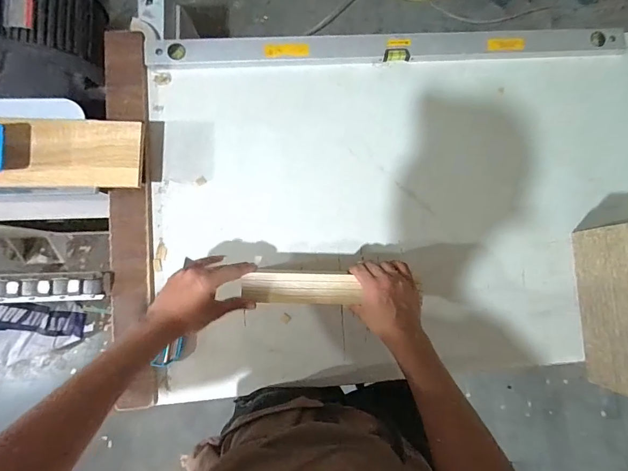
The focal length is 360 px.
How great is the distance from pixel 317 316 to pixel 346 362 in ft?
0.344

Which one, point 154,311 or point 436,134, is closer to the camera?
point 154,311

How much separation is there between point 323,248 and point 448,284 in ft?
0.861

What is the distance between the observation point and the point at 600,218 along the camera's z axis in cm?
64.7

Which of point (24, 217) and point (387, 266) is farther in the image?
point (24, 217)

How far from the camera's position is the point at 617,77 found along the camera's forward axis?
27.67 inches

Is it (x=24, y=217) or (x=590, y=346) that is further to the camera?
(x=24, y=217)

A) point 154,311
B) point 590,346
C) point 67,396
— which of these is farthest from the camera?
point 590,346

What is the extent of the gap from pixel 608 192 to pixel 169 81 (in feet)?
3.001

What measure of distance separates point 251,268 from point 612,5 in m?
1.955

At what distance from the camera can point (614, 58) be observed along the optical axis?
688 millimetres

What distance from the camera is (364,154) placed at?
2.366ft

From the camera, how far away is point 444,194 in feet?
2.285

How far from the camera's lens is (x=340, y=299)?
0.590m

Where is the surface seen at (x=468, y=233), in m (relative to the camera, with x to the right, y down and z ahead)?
(0.308, -0.004, 0.686)

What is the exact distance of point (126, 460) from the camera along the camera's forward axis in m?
1.521

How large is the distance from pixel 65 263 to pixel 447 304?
1543 millimetres

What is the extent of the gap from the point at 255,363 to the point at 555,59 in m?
0.887

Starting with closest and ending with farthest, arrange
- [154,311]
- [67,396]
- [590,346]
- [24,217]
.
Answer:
[67,396]
[154,311]
[590,346]
[24,217]

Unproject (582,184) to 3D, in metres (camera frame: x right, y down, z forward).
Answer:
(0.551, -0.104, 0.684)

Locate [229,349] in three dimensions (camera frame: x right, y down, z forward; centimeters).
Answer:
(-15.8, 22.0, 71.3)

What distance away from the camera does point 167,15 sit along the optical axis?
3.453ft

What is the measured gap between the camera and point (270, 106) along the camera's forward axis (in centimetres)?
73.9
